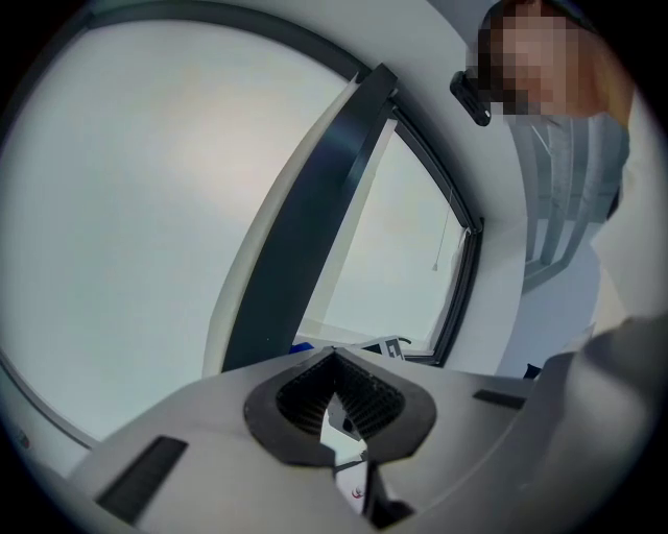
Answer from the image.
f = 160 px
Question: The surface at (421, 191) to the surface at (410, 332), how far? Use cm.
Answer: 58.1 centimeters

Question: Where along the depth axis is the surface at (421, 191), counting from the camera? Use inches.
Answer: 21.0 inches

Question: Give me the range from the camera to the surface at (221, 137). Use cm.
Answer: 22.3 centimeters

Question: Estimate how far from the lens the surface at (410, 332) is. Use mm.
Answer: 611 millimeters

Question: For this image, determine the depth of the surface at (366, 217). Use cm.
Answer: 43.0 centimeters

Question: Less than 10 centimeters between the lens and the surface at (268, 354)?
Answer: nope

